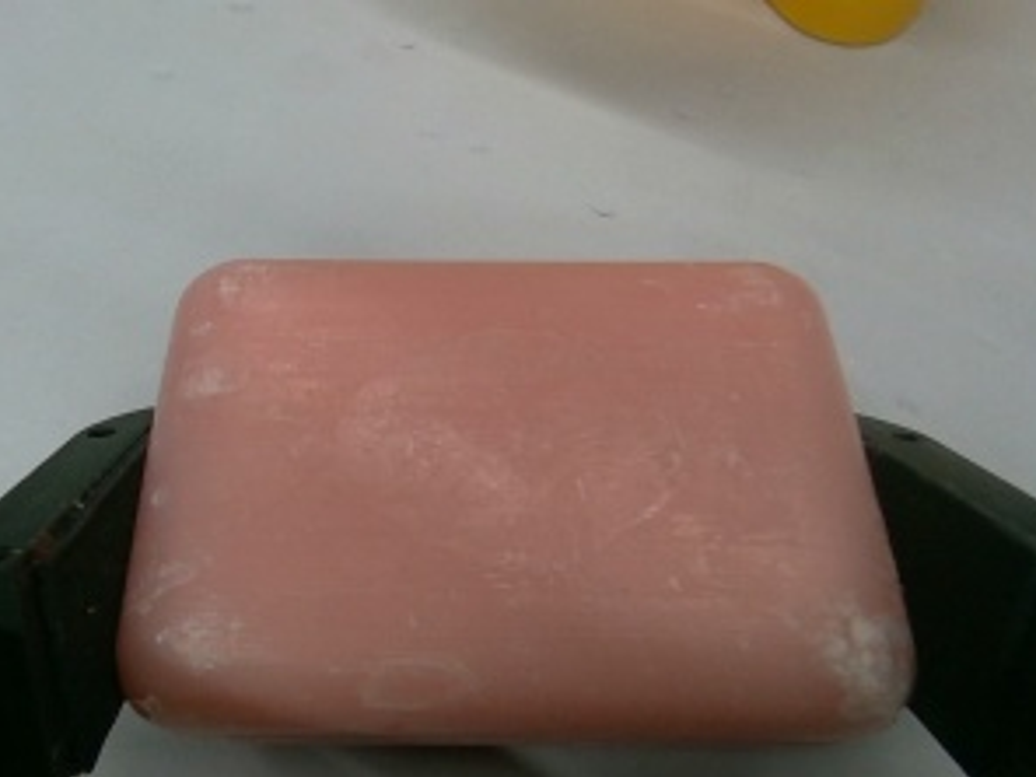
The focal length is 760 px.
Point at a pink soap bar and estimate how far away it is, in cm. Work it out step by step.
Pixel: (512, 530)
Edges: (516, 264), (516, 740)
Size in the image = 740 - 264 = 476 px
Real size ≈ 4.7 cm
Distance from the camera = focal length · real size / size in the image = 760 · 4.7 / 476 = 7.5 cm
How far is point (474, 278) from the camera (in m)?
0.08
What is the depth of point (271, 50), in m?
0.15
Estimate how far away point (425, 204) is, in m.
0.13
